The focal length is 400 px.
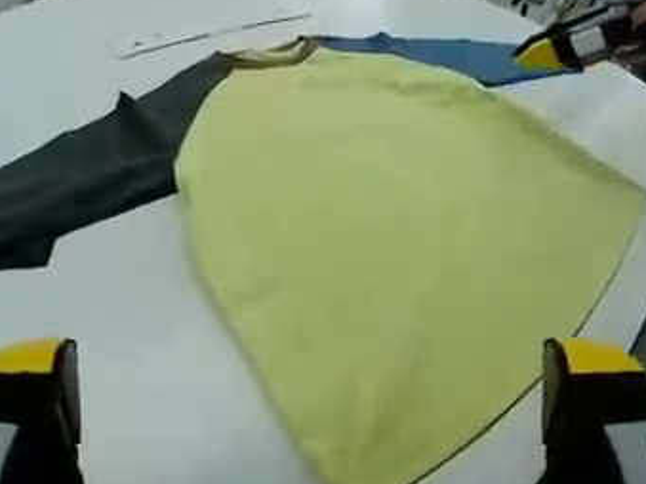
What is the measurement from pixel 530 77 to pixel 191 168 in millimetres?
434

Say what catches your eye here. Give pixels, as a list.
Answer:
- thin blue band (433, 54)

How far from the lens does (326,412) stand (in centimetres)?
18.7

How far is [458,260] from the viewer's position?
0.826ft

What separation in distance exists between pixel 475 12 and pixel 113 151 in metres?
0.656

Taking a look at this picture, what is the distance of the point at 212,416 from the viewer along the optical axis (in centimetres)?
18.3

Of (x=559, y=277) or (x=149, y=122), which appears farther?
(x=149, y=122)

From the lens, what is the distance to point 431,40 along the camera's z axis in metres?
0.489

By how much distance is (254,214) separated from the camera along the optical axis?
267mm

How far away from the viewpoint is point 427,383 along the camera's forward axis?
0.650ft

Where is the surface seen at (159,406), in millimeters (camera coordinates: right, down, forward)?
(-81, 87, 182)

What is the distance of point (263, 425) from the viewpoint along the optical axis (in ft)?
0.598

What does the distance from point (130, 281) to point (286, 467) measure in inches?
5.66

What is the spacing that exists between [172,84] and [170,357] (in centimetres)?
29.1

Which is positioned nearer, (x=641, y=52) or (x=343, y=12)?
(x=641, y=52)

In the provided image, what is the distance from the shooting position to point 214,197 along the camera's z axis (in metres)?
0.274

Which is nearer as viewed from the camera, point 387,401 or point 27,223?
point 387,401

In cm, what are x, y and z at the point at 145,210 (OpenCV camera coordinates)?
(-12.6, -2.0, 26.8)
